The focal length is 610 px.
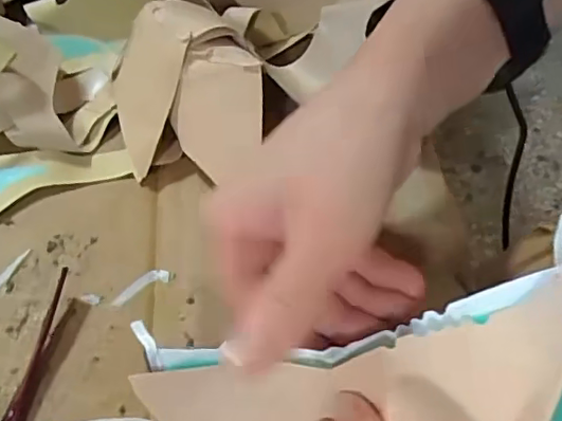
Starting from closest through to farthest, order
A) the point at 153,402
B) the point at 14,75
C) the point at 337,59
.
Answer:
1. the point at 153,402
2. the point at 14,75
3. the point at 337,59

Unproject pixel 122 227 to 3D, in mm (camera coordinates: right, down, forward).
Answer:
(-78, 9, 294)

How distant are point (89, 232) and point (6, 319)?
55mm

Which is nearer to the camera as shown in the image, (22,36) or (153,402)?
(153,402)

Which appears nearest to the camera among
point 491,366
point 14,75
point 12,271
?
point 491,366

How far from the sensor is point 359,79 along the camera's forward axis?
22.0cm

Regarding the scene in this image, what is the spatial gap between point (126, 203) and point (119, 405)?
0.331ft

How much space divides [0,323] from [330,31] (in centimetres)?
22.6

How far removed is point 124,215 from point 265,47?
0.138m

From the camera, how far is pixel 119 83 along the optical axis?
0.317 m

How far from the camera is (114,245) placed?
11.30 inches

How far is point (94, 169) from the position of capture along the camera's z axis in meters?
0.309

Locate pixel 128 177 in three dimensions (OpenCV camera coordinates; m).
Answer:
(-0.079, -0.017, 0.308)

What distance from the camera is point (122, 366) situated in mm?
253

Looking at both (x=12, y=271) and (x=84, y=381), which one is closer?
(x=84, y=381)

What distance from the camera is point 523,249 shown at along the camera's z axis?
0.817 ft

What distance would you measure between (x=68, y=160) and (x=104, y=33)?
0.110 m

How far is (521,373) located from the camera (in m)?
0.181

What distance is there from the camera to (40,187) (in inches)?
11.67

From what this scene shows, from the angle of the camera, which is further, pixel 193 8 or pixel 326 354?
pixel 193 8

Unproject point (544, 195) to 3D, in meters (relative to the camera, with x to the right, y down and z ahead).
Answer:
(0.510, -0.032, 1.235)

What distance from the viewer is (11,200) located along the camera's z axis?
293mm

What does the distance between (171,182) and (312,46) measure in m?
0.113
